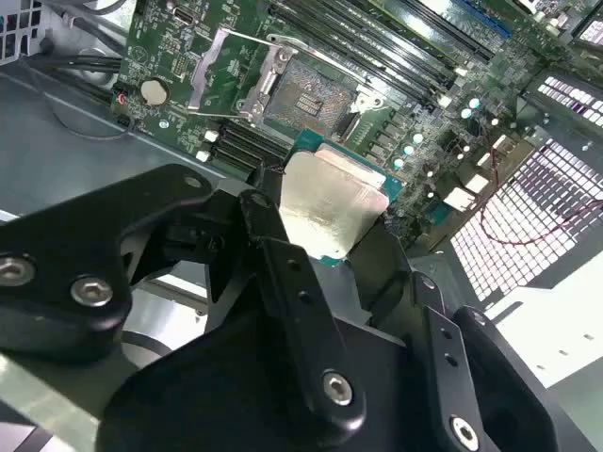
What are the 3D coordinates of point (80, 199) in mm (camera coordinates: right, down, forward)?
(-45, -5, 76)

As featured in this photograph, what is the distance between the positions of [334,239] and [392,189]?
0.031 m

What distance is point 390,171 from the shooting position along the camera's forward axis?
0.336 metres

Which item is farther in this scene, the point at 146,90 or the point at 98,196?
the point at 146,90

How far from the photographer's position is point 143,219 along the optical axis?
8.1 centimetres

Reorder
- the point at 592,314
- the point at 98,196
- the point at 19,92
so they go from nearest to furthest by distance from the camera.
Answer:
1. the point at 98,196
2. the point at 19,92
3. the point at 592,314

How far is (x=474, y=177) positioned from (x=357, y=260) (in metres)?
0.205

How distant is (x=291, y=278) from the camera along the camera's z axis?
81mm

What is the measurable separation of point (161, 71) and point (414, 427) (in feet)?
0.987

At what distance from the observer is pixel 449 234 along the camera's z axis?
335 mm

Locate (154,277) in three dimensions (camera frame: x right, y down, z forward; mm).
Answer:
(-39, 14, 99)

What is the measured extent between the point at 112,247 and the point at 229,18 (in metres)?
0.252

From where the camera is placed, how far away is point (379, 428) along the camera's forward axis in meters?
0.066

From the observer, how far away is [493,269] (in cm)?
27.6

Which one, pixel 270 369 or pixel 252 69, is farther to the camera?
pixel 252 69

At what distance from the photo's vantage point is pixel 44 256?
0.060m

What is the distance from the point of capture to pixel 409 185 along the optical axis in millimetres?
345
